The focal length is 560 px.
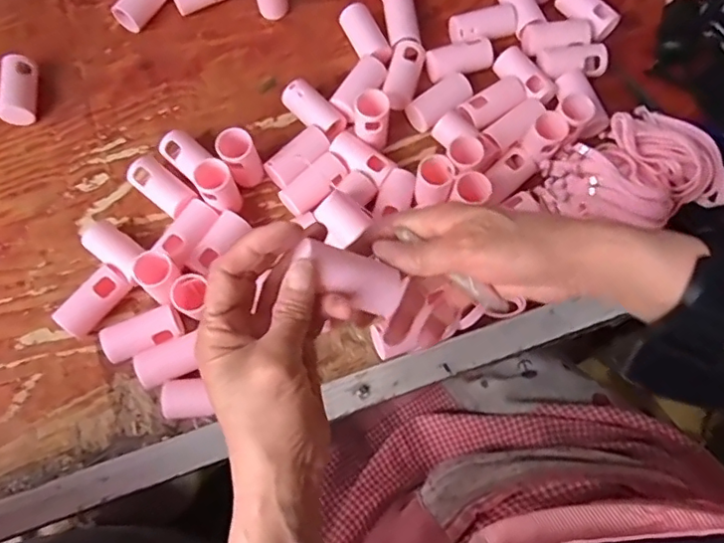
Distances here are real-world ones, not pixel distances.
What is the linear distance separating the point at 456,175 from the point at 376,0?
0.25 metres

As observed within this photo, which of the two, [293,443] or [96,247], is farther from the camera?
[96,247]

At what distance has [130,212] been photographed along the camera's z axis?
53.3 cm

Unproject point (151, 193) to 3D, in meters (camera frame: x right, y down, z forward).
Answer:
(-0.193, -0.072, 0.512)

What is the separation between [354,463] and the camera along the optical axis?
54.3 centimetres

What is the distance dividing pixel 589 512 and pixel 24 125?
1.937ft

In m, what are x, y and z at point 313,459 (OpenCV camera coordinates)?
(-0.025, 0.098, 0.290)

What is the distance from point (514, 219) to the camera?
312 mm

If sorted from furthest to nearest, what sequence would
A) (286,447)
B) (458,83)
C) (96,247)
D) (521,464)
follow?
(458,83), (96,247), (521,464), (286,447)

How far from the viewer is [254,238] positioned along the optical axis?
29.4 centimetres

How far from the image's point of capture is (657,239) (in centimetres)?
29.7

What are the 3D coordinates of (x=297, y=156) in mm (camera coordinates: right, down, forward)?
(-60, -107, 517)

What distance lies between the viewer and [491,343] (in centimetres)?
47.2

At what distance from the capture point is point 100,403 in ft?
1.56

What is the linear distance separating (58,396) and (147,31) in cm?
38.2

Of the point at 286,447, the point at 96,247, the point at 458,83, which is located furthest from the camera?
the point at 458,83

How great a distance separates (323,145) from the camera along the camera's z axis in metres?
0.52

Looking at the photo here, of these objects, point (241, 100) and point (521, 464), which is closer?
point (521, 464)

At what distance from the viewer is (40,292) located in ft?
1.65

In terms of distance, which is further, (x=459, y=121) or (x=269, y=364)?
(x=459, y=121)

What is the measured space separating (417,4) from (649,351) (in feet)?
1.51

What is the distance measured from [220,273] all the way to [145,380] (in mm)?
206

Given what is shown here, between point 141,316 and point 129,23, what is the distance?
320 mm
